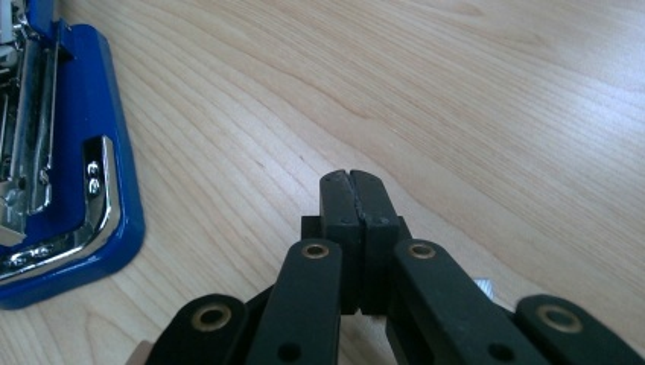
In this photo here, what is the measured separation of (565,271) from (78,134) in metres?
0.189

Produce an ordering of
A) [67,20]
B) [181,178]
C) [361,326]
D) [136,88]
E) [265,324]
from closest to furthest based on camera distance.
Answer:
[265,324] → [361,326] → [181,178] → [136,88] → [67,20]

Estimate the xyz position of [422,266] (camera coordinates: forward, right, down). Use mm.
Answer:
(68, 21, 17)

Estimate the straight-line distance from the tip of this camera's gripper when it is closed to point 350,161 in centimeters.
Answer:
2.9

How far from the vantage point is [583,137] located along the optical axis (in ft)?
0.447

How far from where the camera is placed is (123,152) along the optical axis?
13.4 centimetres

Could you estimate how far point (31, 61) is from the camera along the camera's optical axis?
13.1 centimetres

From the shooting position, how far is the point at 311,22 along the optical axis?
0.581 ft

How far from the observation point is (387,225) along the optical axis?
78 millimetres

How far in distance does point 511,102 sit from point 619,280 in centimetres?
7.9

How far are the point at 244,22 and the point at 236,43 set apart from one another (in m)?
0.017

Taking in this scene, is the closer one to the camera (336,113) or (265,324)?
(265,324)

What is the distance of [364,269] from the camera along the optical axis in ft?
0.261

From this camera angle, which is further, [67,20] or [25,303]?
[67,20]

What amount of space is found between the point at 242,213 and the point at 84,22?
159 millimetres

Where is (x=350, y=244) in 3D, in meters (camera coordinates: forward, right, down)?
(0.080, 0.007, 0.015)

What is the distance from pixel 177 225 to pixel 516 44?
0.178 meters

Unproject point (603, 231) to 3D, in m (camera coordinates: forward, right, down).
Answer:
(0.118, 0.101, 0.018)

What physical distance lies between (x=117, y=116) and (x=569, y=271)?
18.7cm

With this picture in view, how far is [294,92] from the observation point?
155 millimetres

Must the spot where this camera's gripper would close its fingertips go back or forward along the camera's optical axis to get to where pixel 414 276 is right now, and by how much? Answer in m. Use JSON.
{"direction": "back", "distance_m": 0.047}

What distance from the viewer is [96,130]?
0.134m

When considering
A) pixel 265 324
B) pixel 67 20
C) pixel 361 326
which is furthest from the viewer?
pixel 67 20

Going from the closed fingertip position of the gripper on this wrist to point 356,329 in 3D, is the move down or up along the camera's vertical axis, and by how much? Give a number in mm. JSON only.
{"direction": "down", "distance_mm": 37}

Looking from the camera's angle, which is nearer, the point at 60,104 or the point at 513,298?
the point at 513,298

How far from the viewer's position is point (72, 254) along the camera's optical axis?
0.108 metres

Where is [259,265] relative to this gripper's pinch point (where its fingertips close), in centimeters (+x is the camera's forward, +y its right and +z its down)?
(0.5, -3.1, 2.1)
